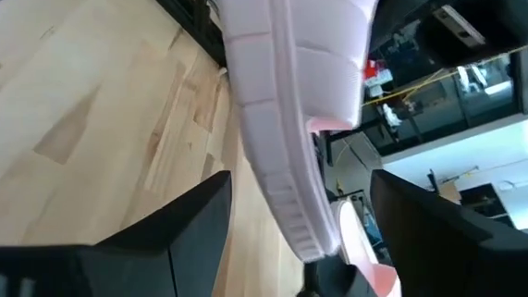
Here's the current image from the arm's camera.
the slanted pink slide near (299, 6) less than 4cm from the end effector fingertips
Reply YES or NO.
NO
